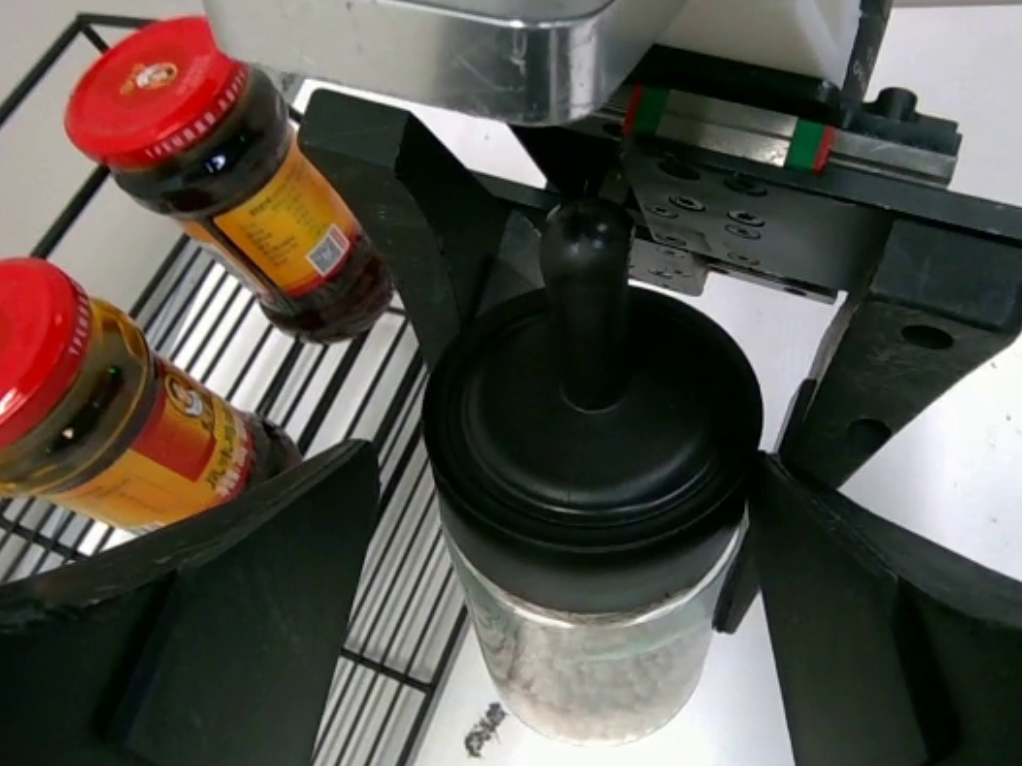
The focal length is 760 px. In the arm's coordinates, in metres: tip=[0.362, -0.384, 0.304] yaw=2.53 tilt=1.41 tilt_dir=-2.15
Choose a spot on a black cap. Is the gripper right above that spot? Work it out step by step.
Black cap: pixel (592, 417)
Spot straight below the gripper: (558, 466)
Offset right in the picture ≈ 0.010 m
Offset up in the picture ≈ 0.001 m
Picture right, in the arm's axes = (cos(yaw), sin(yaw)) = (cos(2.53), sin(2.53)) = (-0.819, 0.574)
Picture up, in the arm's axes = (-sin(yaw), cos(yaw)) = (-0.574, -0.819)
Move = offset right × picture right + offset up × picture up = 0.010 × (-0.819, 0.574) + 0.001 × (-0.574, -0.819) = (-0.009, 0.005) m
New position = tip + move = (0.362, -0.384) + (-0.009, 0.005) = (0.353, -0.379) m
Distance to move = √((-0.009)² + 0.005²) = 0.010 m
Lined up (within 0.02 m)? 0.010 < 0.02, so yes
